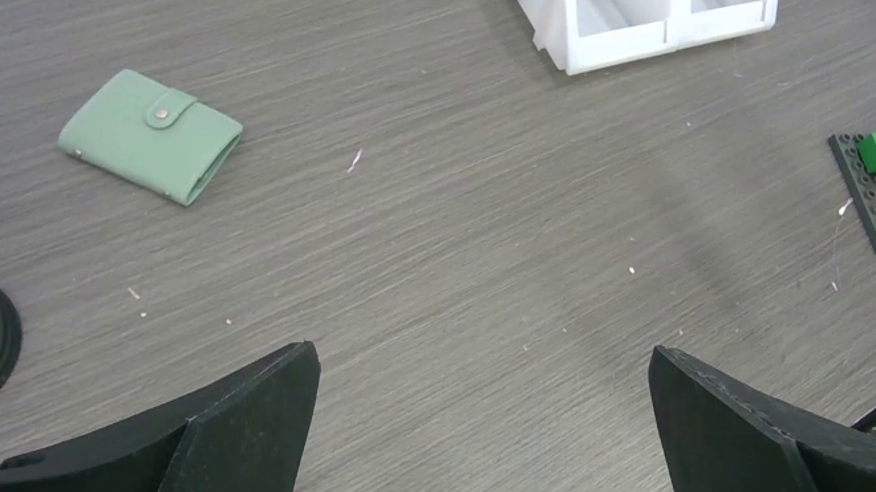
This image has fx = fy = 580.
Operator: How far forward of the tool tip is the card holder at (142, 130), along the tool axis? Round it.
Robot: 0.28 metres
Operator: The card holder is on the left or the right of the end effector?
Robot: left
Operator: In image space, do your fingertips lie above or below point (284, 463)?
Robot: above
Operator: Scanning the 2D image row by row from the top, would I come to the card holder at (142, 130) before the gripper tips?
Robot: yes
